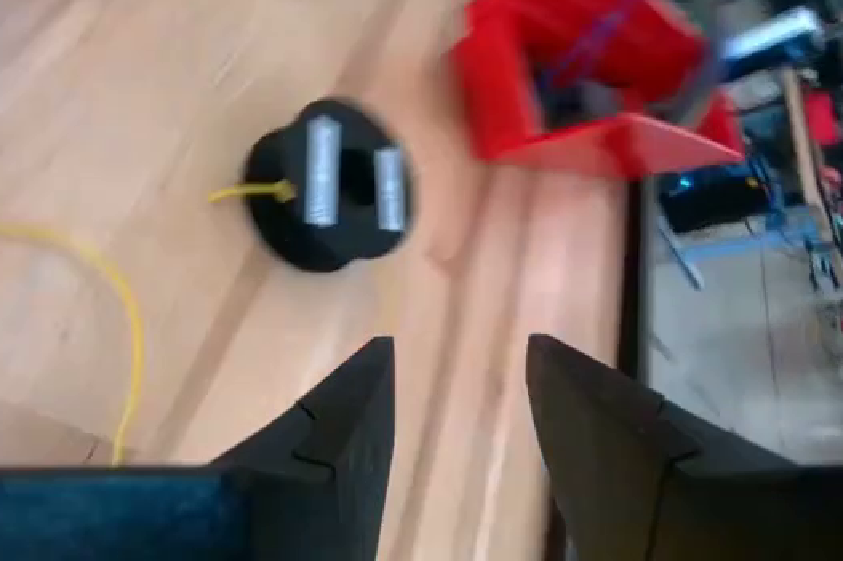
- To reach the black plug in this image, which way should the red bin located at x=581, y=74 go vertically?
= down
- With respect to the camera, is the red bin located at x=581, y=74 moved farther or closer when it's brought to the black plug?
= closer
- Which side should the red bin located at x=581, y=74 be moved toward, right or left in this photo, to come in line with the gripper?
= left
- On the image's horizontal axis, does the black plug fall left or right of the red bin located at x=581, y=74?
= left
